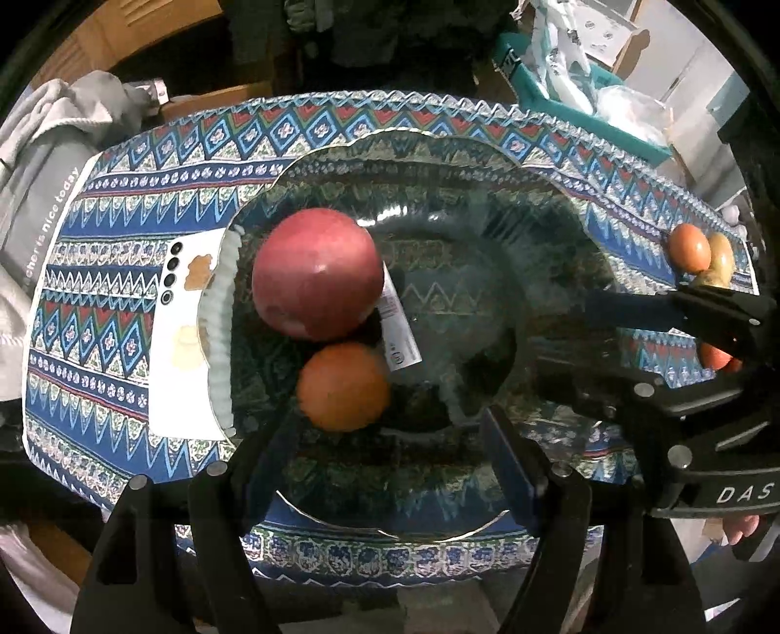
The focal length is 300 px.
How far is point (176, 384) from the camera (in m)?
0.171
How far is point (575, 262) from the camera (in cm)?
16.0
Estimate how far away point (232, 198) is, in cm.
21.5
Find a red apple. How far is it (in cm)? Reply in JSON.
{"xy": [318, 273], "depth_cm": 13.5}
